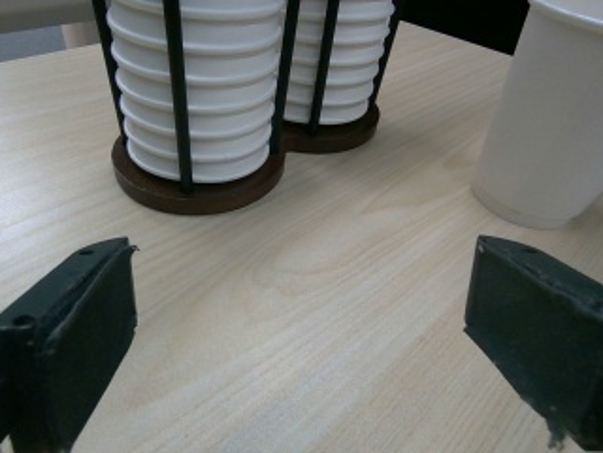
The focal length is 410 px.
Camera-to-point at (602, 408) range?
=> 0.067 m
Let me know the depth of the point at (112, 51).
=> 0.195 m
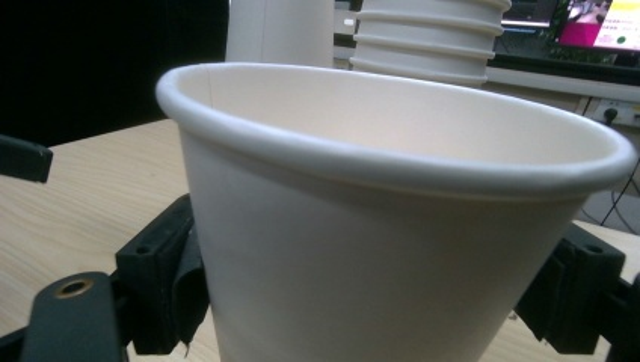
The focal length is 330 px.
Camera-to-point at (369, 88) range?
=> 0.094 m
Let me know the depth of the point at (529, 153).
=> 0.074 m
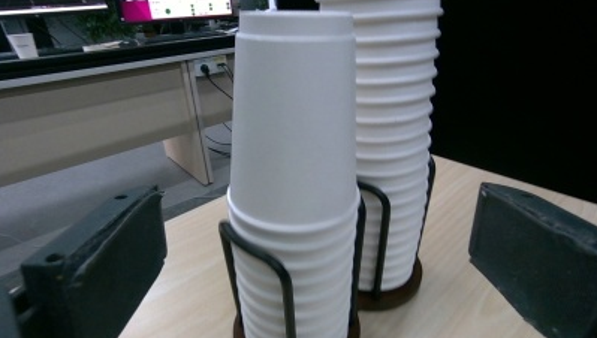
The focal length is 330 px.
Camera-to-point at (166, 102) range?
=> 1.540 m
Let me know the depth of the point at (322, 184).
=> 0.173 m
